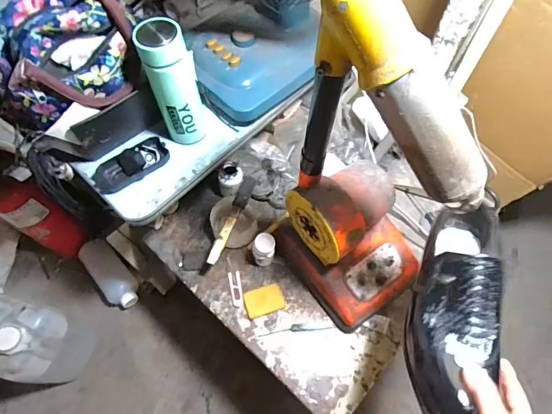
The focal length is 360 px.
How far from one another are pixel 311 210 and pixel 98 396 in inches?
32.02

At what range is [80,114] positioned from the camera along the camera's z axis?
0.515 metres

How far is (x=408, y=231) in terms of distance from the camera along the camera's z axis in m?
0.739

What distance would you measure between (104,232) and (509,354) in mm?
1091

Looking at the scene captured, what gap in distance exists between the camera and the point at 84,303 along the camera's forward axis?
103.7 cm

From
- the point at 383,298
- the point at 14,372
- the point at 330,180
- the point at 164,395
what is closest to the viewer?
the point at 330,180

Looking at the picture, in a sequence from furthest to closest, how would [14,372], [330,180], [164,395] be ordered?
[164,395] → [14,372] → [330,180]

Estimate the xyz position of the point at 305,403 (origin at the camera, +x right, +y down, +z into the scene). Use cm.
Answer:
(5.0, 33.2, 61.6)

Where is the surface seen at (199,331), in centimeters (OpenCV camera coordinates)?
(-21.2, 34.4, 101.1)

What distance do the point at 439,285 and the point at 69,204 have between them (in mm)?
591

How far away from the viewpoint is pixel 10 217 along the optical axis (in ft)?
2.793

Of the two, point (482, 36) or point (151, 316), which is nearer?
point (482, 36)

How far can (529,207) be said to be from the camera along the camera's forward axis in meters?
1.263

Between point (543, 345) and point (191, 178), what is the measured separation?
1.060 meters

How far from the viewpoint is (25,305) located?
31.12 inches

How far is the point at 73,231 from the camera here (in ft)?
3.266

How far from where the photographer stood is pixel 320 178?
1.775 ft

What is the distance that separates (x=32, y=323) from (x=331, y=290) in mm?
641

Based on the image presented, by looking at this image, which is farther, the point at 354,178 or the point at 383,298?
the point at 383,298

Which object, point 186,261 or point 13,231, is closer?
point 186,261

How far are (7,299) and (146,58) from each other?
25.38 inches

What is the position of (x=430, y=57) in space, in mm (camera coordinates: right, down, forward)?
(264, -254, 622)

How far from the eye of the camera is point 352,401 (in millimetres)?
616
